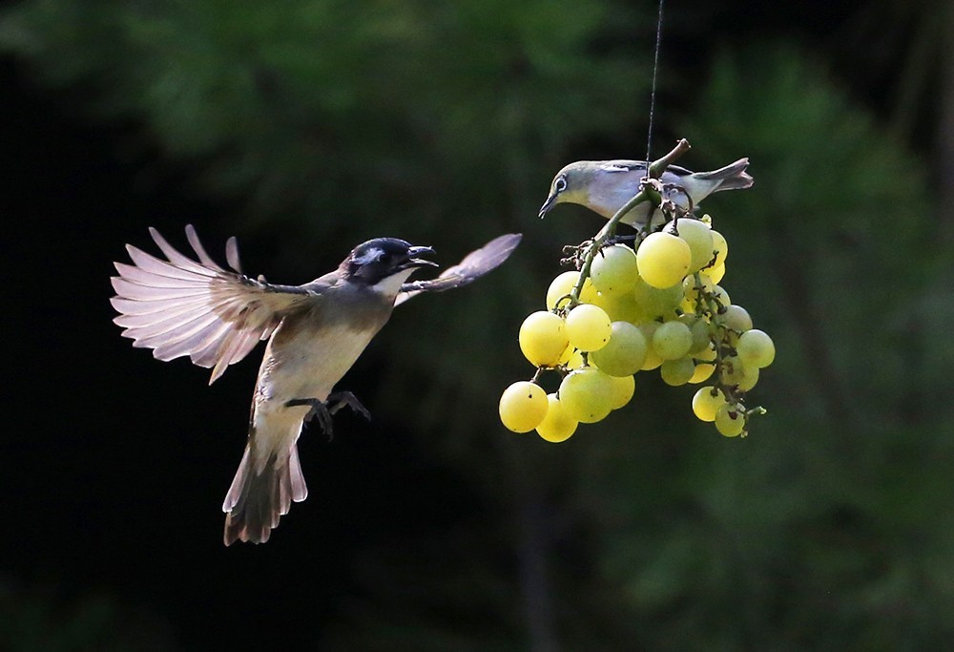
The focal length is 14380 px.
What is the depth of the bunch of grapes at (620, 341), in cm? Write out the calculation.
Edges: (518, 343), (774, 343)
Physical size ≈ 11.8 cm
Size in the image = 774 − 518 = 256 px
Distance from the camera = focal length × physical size / size in the image = 14380 × 11.8 / 256 = 662.8 cm
